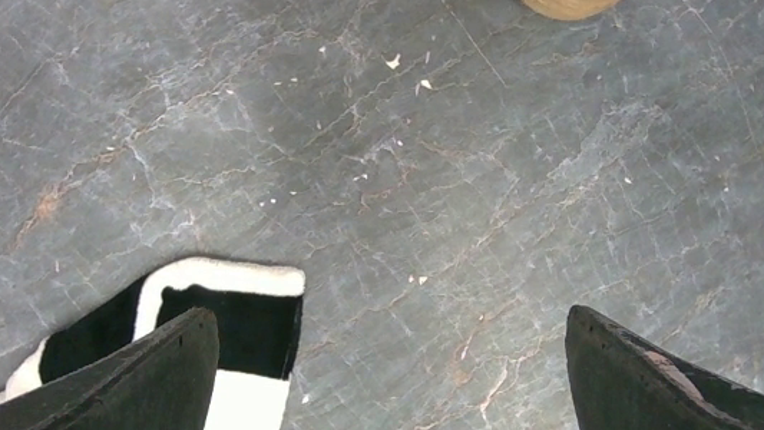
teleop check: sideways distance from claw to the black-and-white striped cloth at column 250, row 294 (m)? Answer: 0.088 m to the left.
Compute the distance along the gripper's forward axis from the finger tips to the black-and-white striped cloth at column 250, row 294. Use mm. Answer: 138 mm.
